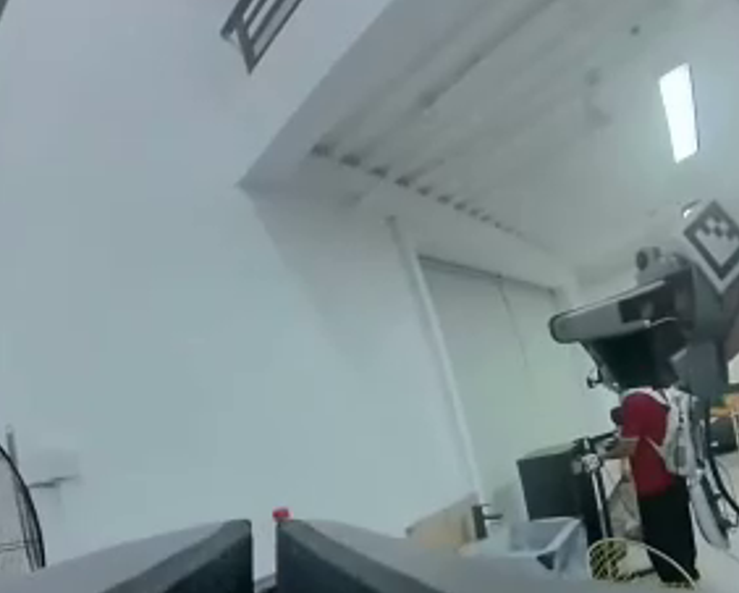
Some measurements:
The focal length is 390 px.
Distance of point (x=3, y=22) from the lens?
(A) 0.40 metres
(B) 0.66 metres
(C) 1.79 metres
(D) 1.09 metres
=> D
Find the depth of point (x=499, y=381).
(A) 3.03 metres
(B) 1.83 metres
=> A
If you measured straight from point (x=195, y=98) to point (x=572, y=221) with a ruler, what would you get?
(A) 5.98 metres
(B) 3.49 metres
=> B
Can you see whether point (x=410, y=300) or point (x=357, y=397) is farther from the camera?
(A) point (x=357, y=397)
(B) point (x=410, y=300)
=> B
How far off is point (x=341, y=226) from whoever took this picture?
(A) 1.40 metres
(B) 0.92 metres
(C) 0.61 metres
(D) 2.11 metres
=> D
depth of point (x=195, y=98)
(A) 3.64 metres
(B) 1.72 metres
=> B
